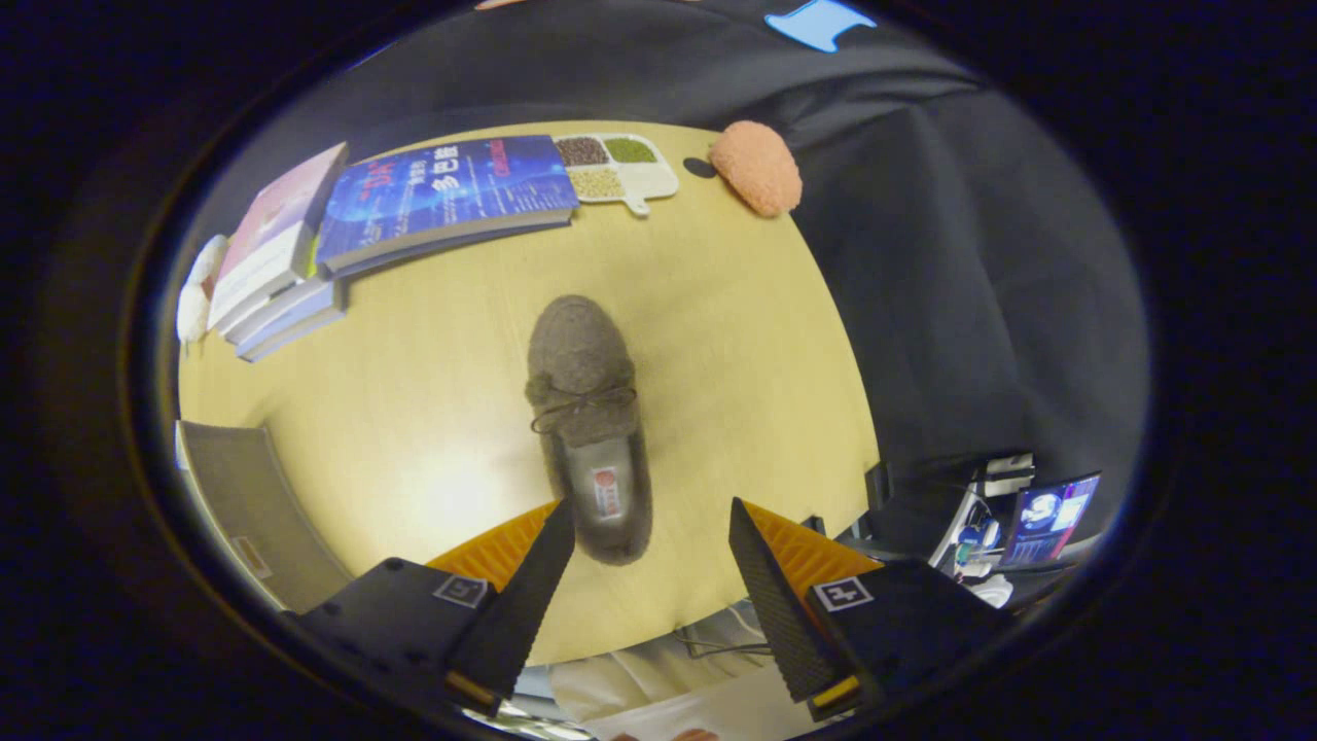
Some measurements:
Q: In a camera coordinate system whose z axis points into the scene, would the grey fuzzy shoe seen at (x=578, y=363) sit at a higher z than the small square black-and-white coded marker seen at (x=464, y=590)?
[A] yes [B] no
A: [A] yes
Q: Calling sorted(objects, key=lambda o: o.y) on pixel coordinates with y pointing down, which is last, the grey fuzzy shoe seen at (x=578, y=363) or the blue book seen at (x=440, y=197)?
[A] the grey fuzzy shoe [B] the blue book
A: [A] the grey fuzzy shoe
